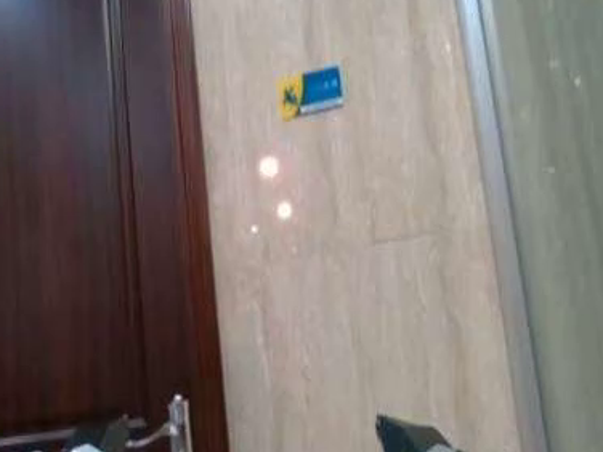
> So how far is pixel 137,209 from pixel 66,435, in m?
~0.400m
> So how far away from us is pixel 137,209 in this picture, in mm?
~1121mm
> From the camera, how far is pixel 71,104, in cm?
~116.3cm
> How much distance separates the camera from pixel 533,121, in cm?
~100.4cm
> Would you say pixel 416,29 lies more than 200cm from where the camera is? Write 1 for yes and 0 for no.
0
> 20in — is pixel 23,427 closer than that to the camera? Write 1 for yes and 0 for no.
0
